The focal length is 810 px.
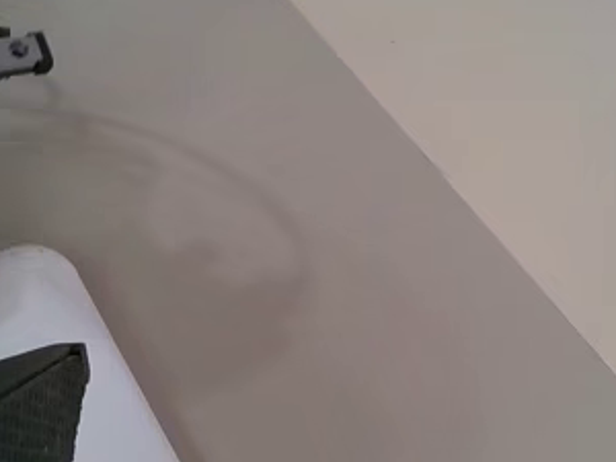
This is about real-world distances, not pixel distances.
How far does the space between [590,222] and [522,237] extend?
36 millimetres

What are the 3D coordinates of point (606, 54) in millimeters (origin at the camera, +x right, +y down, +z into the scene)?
(167, -98, 465)

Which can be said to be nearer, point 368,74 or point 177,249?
point 177,249

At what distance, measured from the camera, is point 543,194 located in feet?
1.190

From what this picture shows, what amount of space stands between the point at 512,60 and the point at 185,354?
0.267 metres

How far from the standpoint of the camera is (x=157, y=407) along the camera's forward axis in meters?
0.257

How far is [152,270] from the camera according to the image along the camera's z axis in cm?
30.6

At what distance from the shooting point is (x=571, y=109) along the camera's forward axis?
1.367 ft

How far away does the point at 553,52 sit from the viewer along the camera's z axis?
1.507 ft

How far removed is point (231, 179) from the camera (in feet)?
1.161

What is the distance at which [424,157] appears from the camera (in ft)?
1.234

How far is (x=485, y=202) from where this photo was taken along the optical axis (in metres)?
0.354

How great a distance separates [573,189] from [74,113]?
0.750 feet

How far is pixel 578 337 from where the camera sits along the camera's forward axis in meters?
0.303

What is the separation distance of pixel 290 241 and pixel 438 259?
0.059 meters

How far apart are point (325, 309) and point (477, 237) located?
0.078 m

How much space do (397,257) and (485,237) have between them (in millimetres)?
41

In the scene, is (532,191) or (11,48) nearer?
(11,48)

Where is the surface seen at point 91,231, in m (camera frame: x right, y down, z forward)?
(-0.085, 0.000, 0.319)

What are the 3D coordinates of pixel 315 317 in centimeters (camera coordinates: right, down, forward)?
(0.3, 3.2, 29.5)
